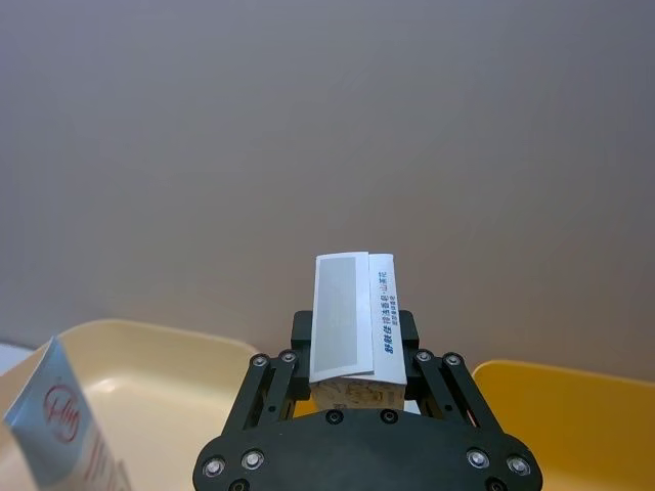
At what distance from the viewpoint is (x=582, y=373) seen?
325 mm

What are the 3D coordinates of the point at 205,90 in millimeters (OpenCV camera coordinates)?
(-101, -126, 325)

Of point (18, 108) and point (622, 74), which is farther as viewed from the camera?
point (18, 108)

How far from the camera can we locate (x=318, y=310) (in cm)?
16.0

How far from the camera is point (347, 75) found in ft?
0.949

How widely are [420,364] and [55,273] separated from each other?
1.568ft

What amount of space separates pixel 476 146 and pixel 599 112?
0.250 ft

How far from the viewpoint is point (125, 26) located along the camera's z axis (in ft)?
1.058

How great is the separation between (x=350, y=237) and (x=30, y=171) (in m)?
0.342

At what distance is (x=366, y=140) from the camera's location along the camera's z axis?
30.5 cm

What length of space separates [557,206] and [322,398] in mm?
230

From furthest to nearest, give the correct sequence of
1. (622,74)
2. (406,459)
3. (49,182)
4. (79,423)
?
(49,182)
(79,423)
(622,74)
(406,459)

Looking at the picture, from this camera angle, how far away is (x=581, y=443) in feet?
1.104

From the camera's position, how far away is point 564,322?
32.0 centimetres

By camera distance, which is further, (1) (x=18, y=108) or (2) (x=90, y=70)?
(1) (x=18, y=108)

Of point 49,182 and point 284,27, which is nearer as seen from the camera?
point 284,27

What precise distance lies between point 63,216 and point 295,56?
0.310 meters

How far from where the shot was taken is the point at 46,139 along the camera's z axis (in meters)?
0.389

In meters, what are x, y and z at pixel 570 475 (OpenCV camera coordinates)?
(0.210, 0.200, 0.347)

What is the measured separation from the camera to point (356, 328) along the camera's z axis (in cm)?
15.3

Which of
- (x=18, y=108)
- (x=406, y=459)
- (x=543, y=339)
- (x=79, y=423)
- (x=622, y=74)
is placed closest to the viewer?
(x=406, y=459)

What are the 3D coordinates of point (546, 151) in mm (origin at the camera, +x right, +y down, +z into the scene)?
(148, -64, 273)

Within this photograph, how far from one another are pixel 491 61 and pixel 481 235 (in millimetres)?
124
